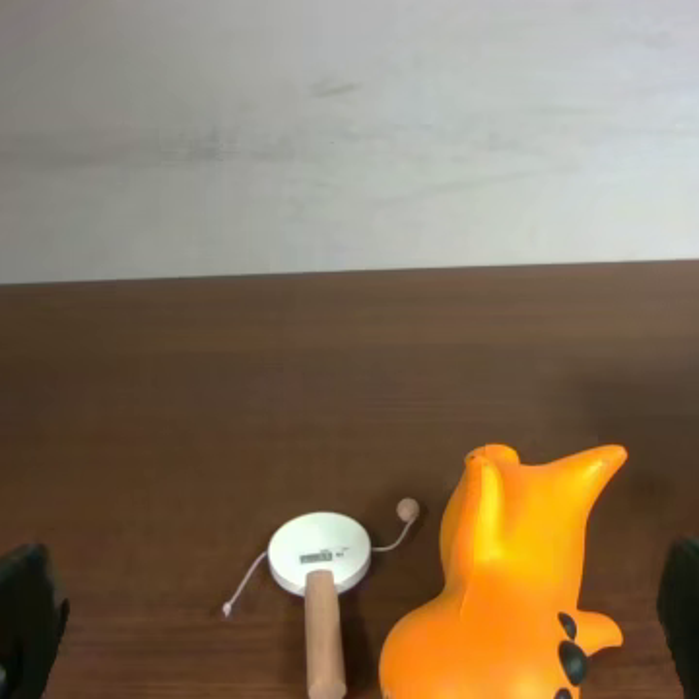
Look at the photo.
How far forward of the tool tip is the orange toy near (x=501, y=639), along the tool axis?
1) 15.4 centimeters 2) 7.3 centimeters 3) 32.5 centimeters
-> 2) 7.3 centimeters
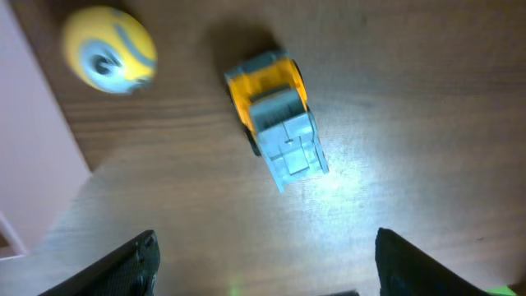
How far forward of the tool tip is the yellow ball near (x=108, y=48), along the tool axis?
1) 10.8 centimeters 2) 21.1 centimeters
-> 1) 10.8 centimeters
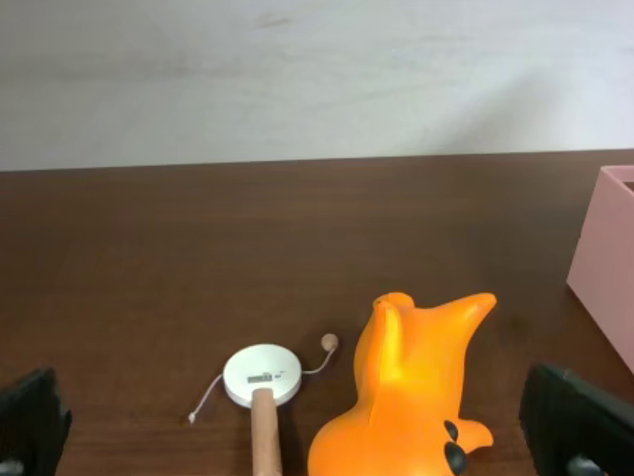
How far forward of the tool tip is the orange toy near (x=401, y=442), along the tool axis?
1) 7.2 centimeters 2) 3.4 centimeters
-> 1) 7.2 centimeters
